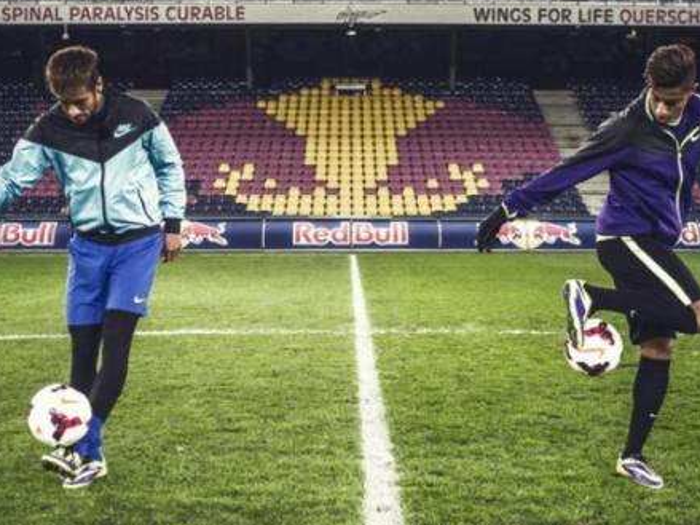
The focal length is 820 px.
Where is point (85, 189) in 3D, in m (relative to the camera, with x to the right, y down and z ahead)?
(-1.23, -0.34, 3.82)

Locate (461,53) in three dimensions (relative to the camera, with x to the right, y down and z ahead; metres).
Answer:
(3.97, -7.43, 29.07)

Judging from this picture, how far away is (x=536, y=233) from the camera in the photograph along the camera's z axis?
61.5ft

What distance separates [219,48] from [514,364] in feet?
81.3

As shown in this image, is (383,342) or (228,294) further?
(228,294)

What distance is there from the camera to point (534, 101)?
92.9ft

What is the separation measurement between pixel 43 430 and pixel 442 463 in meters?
1.87

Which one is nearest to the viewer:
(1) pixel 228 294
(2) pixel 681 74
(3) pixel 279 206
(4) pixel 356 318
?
(2) pixel 681 74

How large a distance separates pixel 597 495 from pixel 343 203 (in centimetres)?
1942

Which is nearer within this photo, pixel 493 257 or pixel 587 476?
pixel 587 476

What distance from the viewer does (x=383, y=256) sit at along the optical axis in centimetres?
1752

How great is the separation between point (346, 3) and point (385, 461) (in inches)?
900

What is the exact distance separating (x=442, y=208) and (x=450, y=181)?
147 centimetres

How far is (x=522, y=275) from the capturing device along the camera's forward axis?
13.5 metres

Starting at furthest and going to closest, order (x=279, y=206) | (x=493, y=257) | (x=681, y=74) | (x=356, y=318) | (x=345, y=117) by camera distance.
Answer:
(x=345, y=117) > (x=279, y=206) > (x=493, y=257) > (x=356, y=318) > (x=681, y=74)

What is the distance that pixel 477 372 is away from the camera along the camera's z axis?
6.17 meters

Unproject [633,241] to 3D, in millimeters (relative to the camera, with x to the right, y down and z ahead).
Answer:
(1388, -101, 3971)

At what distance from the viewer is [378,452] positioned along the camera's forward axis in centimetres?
422

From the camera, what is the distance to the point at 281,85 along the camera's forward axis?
95.1 feet

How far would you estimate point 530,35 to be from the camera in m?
28.9

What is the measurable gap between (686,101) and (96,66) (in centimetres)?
274

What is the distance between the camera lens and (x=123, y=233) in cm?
388

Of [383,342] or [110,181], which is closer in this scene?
[110,181]
